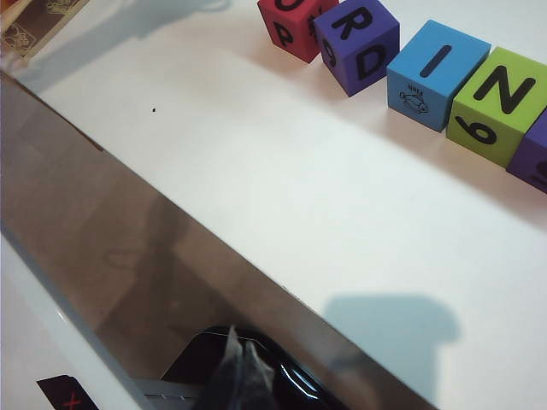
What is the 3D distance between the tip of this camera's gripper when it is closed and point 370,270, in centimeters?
20.6

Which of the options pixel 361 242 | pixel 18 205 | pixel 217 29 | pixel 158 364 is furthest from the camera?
pixel 18 205

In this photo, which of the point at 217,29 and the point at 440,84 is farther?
the point at 217,29

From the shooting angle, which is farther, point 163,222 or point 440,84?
point 163,222

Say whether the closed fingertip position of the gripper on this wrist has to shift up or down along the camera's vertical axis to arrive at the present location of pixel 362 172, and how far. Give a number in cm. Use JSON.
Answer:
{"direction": "up", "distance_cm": 6.3}

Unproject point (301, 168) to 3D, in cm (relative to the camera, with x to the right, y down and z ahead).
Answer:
(2.0, -3.0, 33.3)

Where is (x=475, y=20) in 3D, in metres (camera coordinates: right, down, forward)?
(0.170, -0.159, 0.337)

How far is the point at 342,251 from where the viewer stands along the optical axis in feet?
0.975

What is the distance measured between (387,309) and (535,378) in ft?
0.308

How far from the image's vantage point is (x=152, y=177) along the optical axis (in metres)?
0.375

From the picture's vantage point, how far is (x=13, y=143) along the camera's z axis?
1.663 m

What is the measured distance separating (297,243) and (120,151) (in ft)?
0.710

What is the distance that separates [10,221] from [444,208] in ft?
5.482

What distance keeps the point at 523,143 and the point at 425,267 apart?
4.03 inches

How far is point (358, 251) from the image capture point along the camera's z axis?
29.4cm

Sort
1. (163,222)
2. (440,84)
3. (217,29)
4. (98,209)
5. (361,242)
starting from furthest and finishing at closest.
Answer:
(98,209) > (163,222) > (217,29) > (361,242) > (440,84)

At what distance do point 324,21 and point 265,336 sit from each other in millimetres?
900

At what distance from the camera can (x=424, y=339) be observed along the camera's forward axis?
0.855 ft

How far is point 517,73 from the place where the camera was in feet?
0.838

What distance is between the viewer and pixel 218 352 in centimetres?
103.0

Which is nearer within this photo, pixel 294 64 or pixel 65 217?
pixel 294 64

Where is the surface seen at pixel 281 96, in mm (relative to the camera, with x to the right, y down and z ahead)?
(3, -101, 367)

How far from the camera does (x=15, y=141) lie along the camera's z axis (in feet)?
5.450

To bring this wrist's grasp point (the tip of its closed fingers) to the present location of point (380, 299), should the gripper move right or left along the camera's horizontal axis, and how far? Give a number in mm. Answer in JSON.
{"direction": "right", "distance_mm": 82}

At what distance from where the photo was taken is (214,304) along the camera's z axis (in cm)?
113.2

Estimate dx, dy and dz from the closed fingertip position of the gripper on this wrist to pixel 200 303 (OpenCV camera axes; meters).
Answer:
(-0.221, 0.258, 1.051)

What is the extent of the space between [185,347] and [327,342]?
0.411 meters
